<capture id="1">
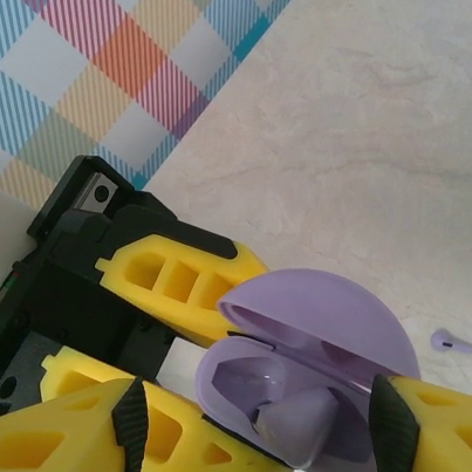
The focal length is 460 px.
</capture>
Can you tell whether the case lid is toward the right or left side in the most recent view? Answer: right
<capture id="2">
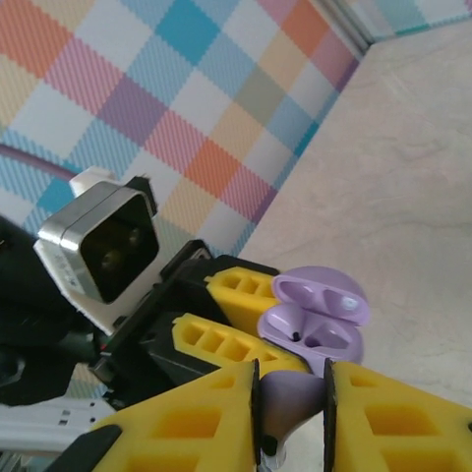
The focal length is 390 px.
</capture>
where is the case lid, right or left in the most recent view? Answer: right
